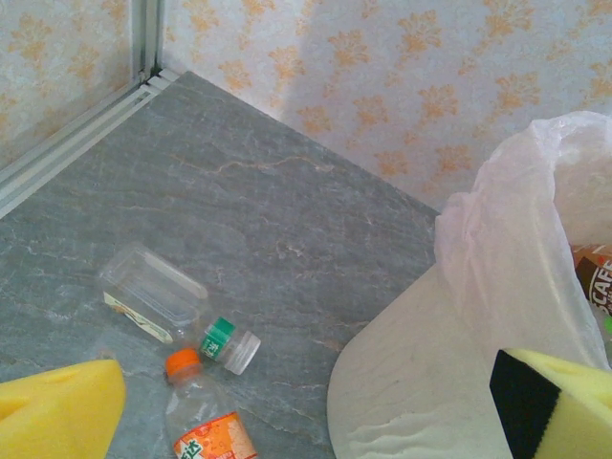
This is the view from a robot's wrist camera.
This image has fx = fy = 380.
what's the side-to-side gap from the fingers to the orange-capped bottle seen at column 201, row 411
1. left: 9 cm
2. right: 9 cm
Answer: 1
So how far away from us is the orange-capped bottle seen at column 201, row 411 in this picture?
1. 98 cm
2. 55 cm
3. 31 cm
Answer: 3
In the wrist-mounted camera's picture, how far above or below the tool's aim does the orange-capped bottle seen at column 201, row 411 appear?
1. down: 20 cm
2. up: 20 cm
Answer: 1
